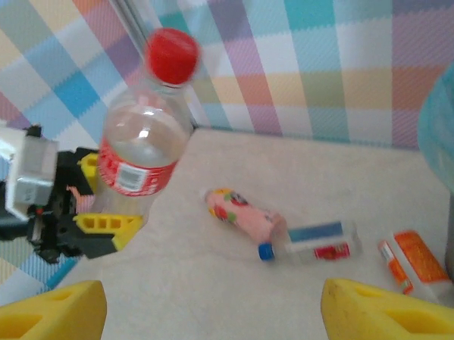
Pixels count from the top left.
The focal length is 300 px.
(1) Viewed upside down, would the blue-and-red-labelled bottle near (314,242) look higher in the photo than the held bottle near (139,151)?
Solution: Yes
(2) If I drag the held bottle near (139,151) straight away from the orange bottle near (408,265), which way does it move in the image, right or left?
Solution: Left
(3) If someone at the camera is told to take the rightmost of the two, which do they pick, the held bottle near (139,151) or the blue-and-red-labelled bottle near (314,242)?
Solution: The blue-and-red-labelled bottle
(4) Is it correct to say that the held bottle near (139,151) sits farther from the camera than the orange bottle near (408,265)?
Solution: No
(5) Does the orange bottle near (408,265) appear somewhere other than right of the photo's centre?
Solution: No
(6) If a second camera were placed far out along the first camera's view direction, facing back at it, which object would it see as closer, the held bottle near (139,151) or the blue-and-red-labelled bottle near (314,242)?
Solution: The blue-and-red-labelled bottle
